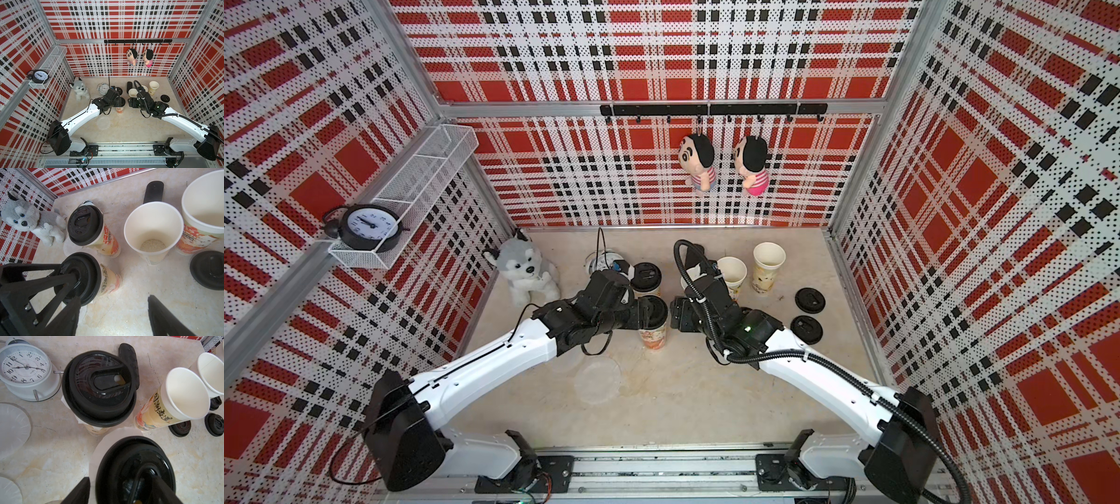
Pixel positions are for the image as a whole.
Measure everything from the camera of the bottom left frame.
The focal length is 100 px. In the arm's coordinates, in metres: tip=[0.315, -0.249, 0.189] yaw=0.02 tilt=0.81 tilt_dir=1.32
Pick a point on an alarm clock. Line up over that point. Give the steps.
Alarm clock: pixel (23, 370)
Spot straight below the gripper: (120, 481)
Error right in the image ≈ -0.188 m
Error up in the image ≈ 0.195 m
Image right, in the arm's axes = (cos(yaw), sin(yaw)) = (cos(0.02), sin(0.02)) = (1.000, 0.020)
Image up, in the arm's axes = (-sin(yaw), cos(yaw)) = (-0.020, 1.000)
Move = error right * image right + error up * image up = -0.188 * (1.000, 0.020) + 0.195 * (-0.020, 1.000) = (-0.192, 0.191) m
New position = tip + move = (0.315, -0.249) + (-0.192, 0.191) = (0.123, -0.058) m
Length of the move = sqrt((-0.192)^2 + 0.191^2) = 0.271 m
Lined up already (within 0.02 m)? 0.271 >= 0.02, so no
